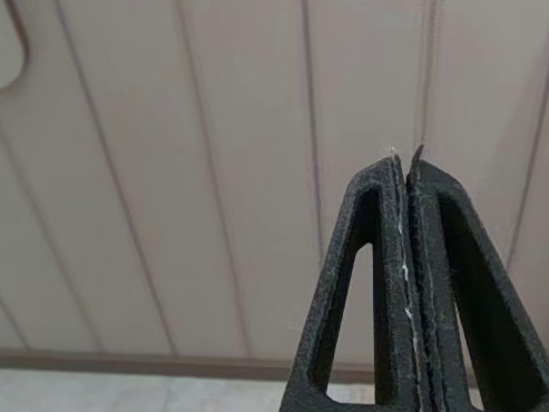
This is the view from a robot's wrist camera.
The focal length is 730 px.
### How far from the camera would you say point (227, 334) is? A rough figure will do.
1.05 m

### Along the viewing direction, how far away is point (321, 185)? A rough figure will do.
0.82 m

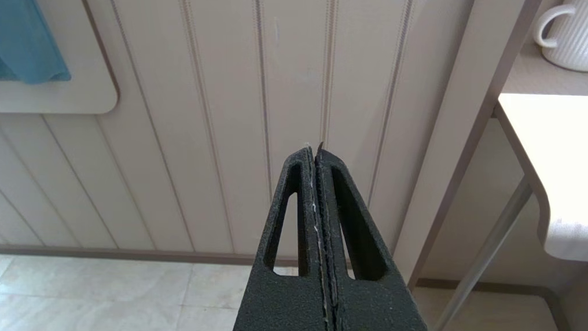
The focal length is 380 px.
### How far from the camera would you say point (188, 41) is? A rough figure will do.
0.63 m

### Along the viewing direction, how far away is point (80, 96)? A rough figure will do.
0.69 m

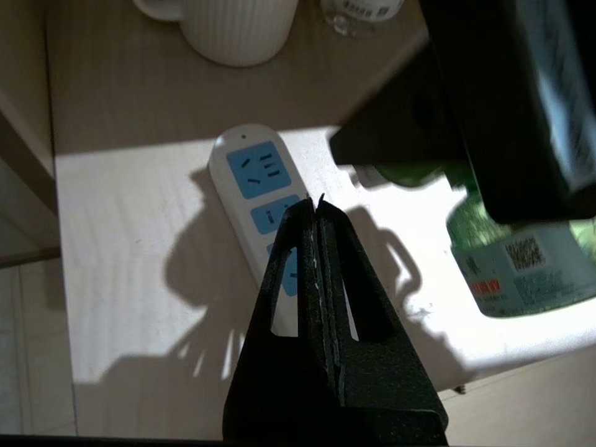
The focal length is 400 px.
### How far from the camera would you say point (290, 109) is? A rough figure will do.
0.32 m

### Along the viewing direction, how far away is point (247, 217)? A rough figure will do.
0.26 m

